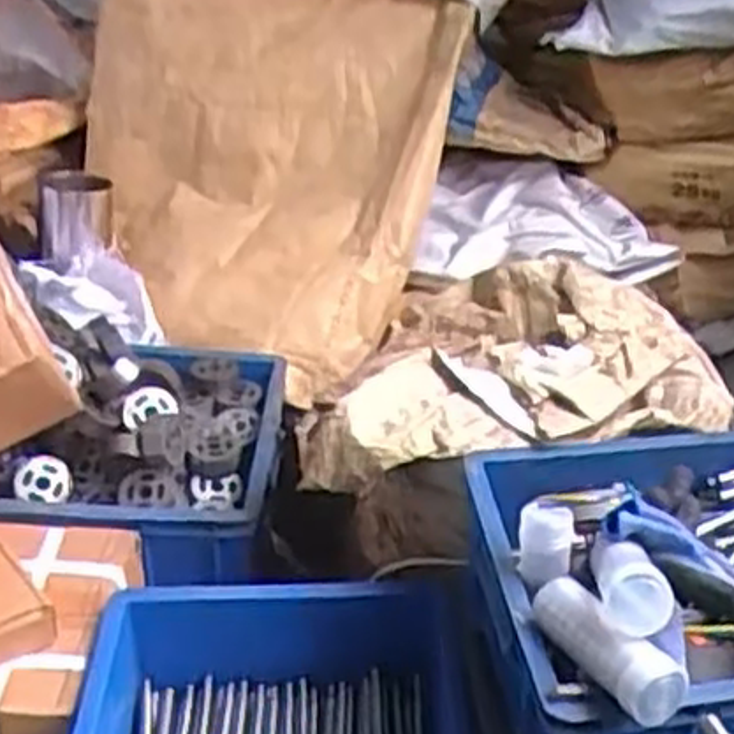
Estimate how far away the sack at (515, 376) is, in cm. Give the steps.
Endpoints: (298, 441), (718, 368)
Physical span: about 41.8 cm
Span in pixels = sqrt((718 - 298)^2 + (441 - 368)^2) = 426 px
Focal length: about 1160 px
Depth = focal length * physical span / span in pixels = 1160 * 41.8 / 426 = 113.8 cm
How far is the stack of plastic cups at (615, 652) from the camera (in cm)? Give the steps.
Endpoints: (543, 585), (676, 712)
Physical span: about 12.1 cm
Span in pixels = sqrt((676 - 543)^2 + (712 - 585)^2) = 184 px
Depth = focal length * physical span / span in pixels = 1160 * 12.1 / 184 = 76.3 cm
